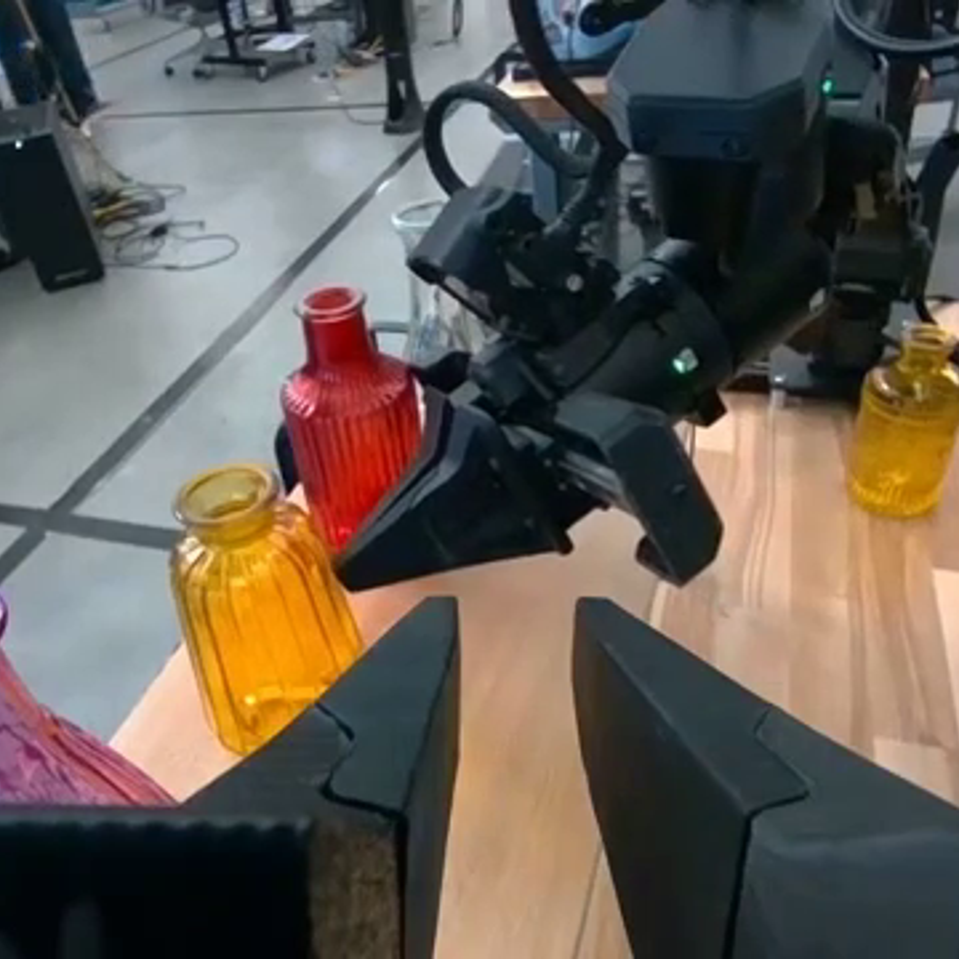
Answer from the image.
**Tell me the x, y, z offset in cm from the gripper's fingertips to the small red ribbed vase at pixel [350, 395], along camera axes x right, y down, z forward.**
-5.1, -5.8, 25.1

